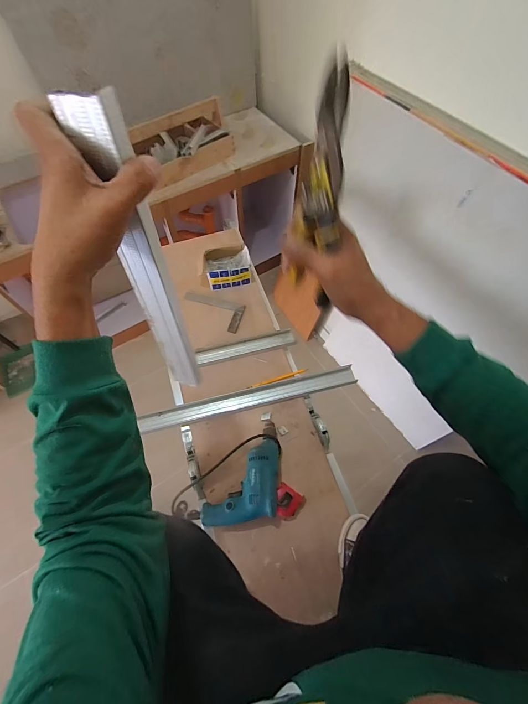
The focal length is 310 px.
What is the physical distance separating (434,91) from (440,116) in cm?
46.9

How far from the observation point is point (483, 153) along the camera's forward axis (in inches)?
37.23

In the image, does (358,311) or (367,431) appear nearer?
(358,311)

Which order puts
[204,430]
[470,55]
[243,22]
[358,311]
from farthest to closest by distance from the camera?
[243,22] > [470,55] > [204,430] > [358,311]

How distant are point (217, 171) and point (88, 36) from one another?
2.133ft

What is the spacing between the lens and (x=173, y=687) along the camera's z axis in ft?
0.98

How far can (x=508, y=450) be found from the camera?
0.33m

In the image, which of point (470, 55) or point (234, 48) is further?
point (234, 48)

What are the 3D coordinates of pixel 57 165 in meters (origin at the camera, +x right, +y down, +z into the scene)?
(-0.162, -0.146, 0.242)

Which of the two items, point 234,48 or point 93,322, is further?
point 234,48

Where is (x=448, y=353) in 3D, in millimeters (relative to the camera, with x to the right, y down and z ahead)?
(205, 2, 344)

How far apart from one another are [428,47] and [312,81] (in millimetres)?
521

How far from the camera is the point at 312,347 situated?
1917mm

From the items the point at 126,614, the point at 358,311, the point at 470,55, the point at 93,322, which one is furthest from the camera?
the point at 470,55

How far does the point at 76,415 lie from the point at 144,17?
1.79 meters

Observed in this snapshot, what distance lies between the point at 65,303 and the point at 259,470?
53.8 cm

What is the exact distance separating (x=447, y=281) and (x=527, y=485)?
111.0cm

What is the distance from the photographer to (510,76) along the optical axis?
111.8 cm

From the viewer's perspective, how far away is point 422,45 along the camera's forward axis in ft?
4.33

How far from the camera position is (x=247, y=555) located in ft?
2.19

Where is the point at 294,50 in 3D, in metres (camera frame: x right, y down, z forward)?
(0.151, -1.489, 1.523)

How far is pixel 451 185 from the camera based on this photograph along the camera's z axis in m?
1.07

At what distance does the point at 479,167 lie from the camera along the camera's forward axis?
955 millimetres
